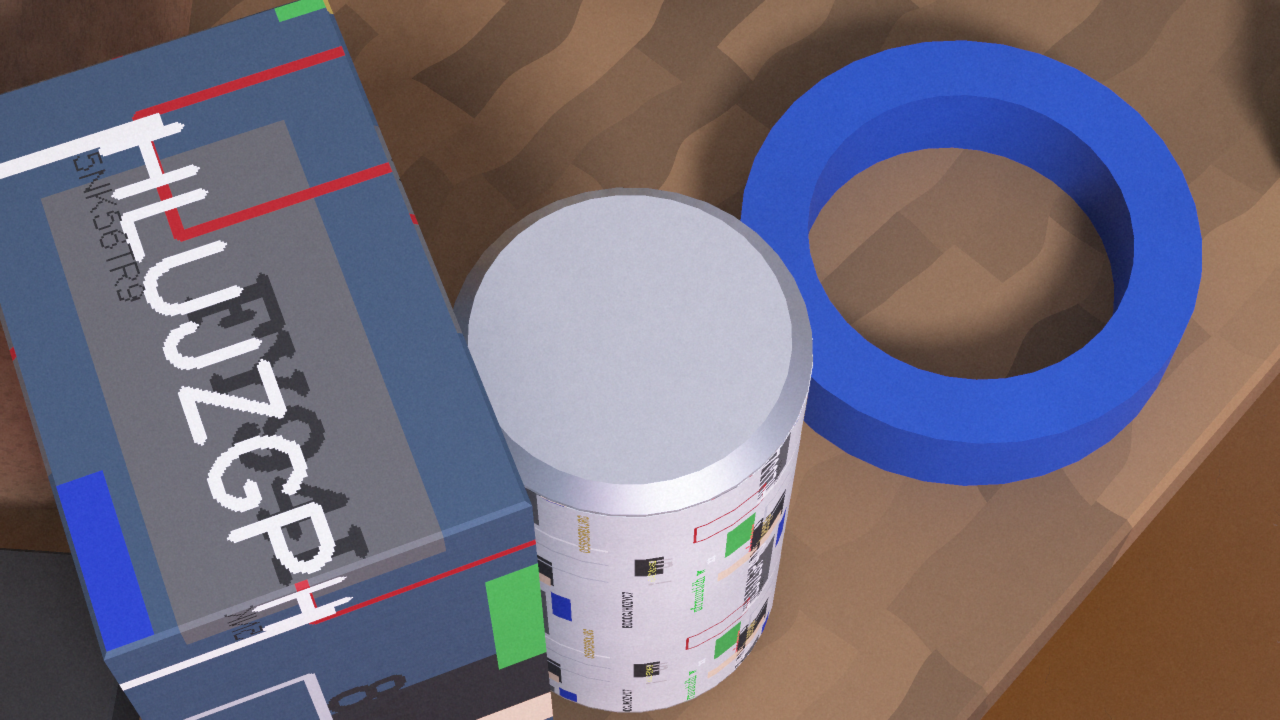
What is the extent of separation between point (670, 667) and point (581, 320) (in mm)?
98

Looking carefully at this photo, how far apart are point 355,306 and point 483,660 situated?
0.07 meters

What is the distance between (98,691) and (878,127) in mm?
224

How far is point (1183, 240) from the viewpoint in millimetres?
523

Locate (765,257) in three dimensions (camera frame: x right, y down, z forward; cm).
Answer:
(2.3, -1.9, 40.9)

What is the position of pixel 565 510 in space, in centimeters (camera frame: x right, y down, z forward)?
(-1.3, 2.6, 39.4)

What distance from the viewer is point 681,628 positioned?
0.45m

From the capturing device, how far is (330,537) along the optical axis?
0.33m

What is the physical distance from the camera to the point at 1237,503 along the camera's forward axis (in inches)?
49.51

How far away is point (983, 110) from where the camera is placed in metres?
0.55

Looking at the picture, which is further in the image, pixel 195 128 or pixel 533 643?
pixel 533 643

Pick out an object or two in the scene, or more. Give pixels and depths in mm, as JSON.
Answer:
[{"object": "can", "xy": [645, 431], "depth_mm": 393}]

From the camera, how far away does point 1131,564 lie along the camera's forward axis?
1.24 meters

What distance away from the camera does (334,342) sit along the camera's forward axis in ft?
1.12

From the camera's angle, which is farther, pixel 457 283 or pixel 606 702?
pixel 457 283

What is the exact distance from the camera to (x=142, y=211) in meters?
0.35

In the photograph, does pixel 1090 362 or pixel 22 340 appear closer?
pixel 22 340

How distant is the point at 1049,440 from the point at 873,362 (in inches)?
1.69
